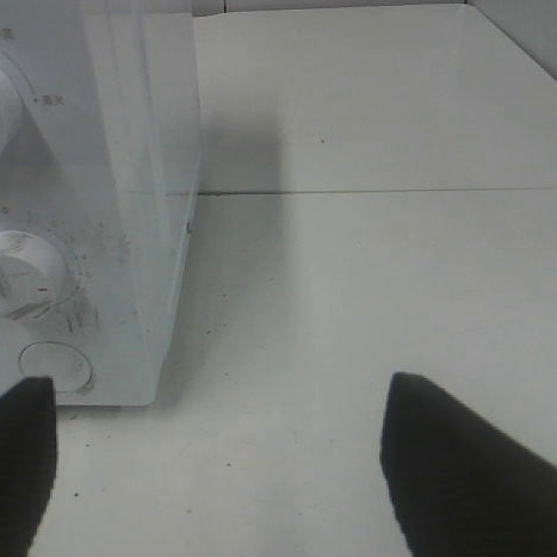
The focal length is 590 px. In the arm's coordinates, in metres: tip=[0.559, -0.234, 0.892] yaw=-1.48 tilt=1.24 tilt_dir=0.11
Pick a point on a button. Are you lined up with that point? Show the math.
Button: at (57, 360)
Going straight down, the gripper lands: below the image
Error right in the image ≈ -0.077 m
Error up in the image ≈ 0.121 m
Image right, in the arm's axes = (cos(yaw), sin(yaw)) = (cos(-1.48), sin(-1.48)) = (0.091, -0.996)
Image up, in the arm's axes = (-sin(yaw), cos(yaw)) = (0.996, 0.091)
Move = error right × image right + error up × image up = -0.077 × (0.091, -0.996) + 0.121 × (0.996, 0.091) = (0.114, 0.088) m
Goal = tip + move = (0.559, -0.234) + (0.114, 0.088) = (0.673, -0.146) m
Distance to move = √(0.114² + 0.088²) = 0.144 m
Lined up (within 0.02 m)? 0.144 ≥ 0.02, so no
